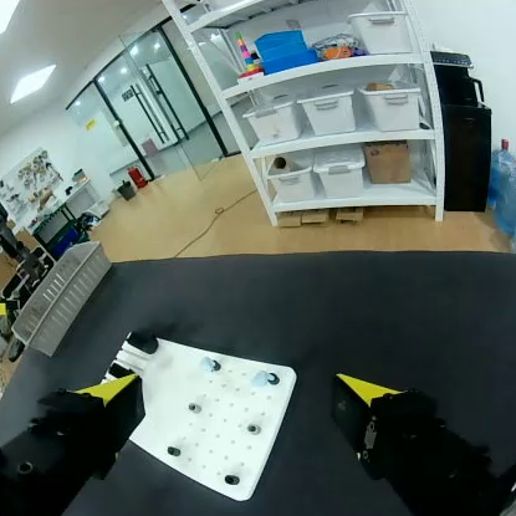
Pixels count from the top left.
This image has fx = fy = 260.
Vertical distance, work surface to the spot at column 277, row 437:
0.00 meters
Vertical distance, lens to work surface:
0.27 meters
